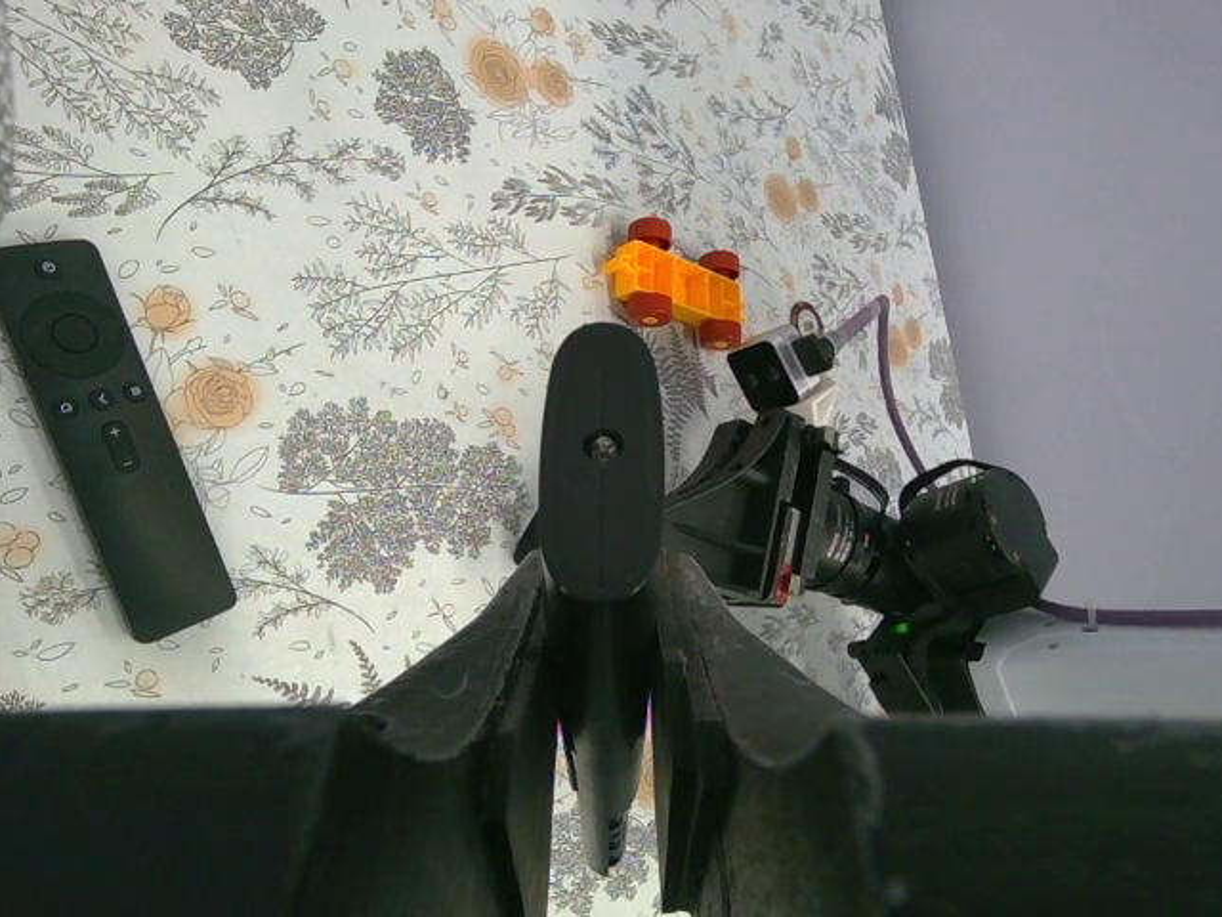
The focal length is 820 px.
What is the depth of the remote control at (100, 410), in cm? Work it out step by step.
Actual size: about 14.9 cm
Endpoints: (30, 244), (191, 624)
Apparent size = sqrt((191 - 30)^2 + (624 - 244)^2) = 413 px
Depth = focal length * actual size / apparent size = 820 * 14.9 / 413 = 29.6 cm
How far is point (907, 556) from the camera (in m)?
0.439
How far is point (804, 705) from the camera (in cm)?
7.8
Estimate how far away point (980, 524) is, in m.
0.402
